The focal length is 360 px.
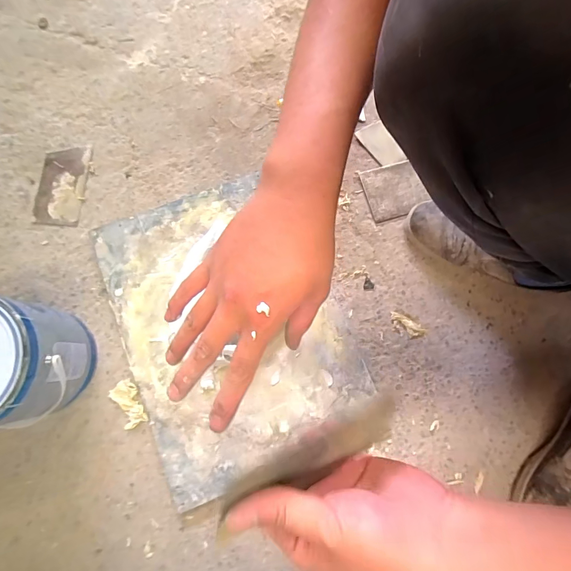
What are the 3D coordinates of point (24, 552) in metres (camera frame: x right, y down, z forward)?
(-0.361, 0.370, 0.494)

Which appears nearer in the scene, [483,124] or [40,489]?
[483,124]

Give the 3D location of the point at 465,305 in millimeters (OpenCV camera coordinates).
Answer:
(294, 32, 582)

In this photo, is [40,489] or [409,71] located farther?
[40,489]

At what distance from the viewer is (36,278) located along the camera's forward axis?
0.568 meters

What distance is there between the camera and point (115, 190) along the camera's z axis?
59.7cm

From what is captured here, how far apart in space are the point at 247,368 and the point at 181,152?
1.571 ft

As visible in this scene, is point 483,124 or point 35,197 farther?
point 35,197

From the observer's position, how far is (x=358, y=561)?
0.198 metres

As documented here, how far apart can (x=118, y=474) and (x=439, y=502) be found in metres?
0.471

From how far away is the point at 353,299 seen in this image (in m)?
0.575

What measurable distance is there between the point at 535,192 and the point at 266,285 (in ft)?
0.597

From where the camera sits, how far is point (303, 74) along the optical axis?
26.6 cm

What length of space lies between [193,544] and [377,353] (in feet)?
1.255

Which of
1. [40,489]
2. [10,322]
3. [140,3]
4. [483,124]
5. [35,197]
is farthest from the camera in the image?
[140,3]

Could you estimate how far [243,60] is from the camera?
0.643m

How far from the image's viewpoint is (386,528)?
0.203 metres

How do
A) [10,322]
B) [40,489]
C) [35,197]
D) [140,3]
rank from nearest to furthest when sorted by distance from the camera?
[10,322] → [40,489] → [35,197] → [140,3]

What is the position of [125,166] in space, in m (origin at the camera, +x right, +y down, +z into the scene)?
(-0.271, -0.201, 0.606)

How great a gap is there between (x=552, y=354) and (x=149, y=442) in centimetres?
64.1

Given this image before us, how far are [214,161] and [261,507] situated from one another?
53.8 cm

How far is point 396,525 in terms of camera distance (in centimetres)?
20.4

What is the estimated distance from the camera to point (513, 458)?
53.8 cm
